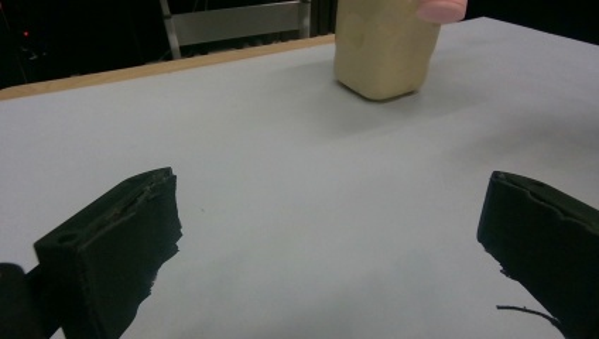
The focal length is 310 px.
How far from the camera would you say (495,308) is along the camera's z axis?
154mm

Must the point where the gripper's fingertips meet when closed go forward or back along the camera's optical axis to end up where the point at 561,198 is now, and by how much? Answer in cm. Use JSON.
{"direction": "back", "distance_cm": 4.4}

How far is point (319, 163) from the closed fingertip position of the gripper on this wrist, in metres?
0.130

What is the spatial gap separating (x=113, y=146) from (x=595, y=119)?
17.80 inches

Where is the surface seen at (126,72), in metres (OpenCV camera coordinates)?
(-0.237, -0.133, 0.418)

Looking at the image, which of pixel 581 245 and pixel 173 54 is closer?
pixel 581 245

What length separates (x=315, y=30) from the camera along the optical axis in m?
1.837

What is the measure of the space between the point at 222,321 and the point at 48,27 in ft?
5.895

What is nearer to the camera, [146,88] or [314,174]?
[314,174]

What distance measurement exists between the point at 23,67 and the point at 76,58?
33.8 centimetres

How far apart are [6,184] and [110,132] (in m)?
0.082

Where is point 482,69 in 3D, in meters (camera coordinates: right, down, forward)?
(0.236, -0.129, 0.392)

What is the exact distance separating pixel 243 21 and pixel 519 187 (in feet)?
5.882

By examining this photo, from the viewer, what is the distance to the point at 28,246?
0.591ft

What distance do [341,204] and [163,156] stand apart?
5.82 inches

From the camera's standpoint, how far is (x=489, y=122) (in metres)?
0.294

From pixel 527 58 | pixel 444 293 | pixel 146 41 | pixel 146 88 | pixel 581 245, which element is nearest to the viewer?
pixel 581 245

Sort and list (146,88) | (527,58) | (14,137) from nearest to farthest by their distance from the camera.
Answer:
(14,137), (146,88), (527,58)

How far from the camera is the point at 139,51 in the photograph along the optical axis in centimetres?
148.6

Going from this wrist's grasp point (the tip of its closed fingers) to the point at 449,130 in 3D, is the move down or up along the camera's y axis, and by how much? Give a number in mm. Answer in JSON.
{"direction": "up", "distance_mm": 44}

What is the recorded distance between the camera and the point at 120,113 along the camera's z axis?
29.9 centimetres

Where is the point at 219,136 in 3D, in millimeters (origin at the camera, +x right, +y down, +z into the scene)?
(-70, -30, 271)

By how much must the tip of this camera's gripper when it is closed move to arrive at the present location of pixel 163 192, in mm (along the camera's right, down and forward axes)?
(-45, -2, -34)

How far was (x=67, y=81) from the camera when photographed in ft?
1.292

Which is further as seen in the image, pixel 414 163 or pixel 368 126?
pixel 368 126

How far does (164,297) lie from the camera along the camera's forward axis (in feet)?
0.516

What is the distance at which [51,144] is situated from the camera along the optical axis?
0.846ft
